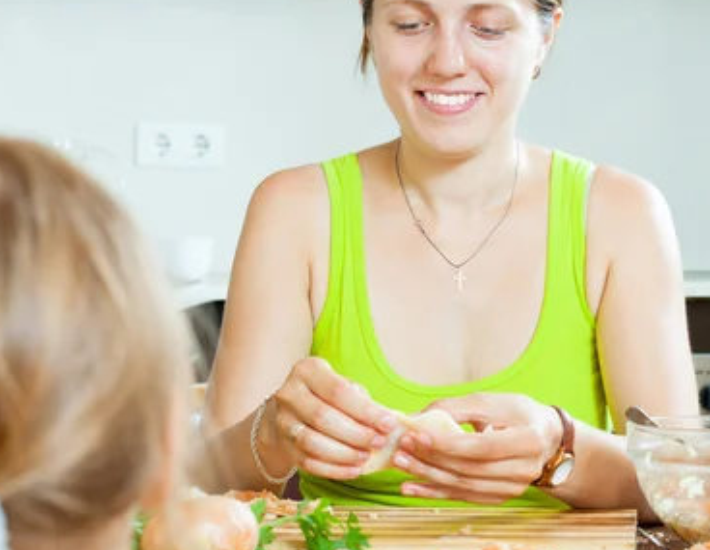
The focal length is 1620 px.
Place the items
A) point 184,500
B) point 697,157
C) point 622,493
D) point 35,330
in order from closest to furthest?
1. point 35,330
2. point 184,500
3. point 622,493
4. point 697,157

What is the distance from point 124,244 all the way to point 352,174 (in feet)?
4.62

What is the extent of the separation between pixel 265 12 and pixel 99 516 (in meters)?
3.01

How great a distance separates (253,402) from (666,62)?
190 cm

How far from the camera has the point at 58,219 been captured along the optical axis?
63 cm

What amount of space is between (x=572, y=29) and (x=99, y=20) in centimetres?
105

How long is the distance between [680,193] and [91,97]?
1316mm

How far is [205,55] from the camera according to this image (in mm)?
3594

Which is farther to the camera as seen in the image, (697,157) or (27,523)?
(697,157)

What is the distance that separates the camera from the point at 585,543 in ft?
4.45

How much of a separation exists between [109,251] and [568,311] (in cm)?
134

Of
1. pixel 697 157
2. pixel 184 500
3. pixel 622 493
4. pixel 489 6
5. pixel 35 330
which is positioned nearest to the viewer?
pixel 35 330

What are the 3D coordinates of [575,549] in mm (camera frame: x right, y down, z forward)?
(183, 227, 1341)

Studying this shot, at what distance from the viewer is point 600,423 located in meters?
1.99

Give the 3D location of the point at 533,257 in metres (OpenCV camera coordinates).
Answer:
(0.22, -0.02, 1.98)

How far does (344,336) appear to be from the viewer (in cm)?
195

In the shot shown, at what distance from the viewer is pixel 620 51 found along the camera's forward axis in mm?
3529

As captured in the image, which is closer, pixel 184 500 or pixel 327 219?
pixel 184 500

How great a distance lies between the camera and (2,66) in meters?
3.64

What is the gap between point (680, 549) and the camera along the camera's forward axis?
4.48 ft

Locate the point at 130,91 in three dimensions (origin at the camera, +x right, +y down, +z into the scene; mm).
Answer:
(-499, -407, 3601)

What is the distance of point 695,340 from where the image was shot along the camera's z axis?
119 inches
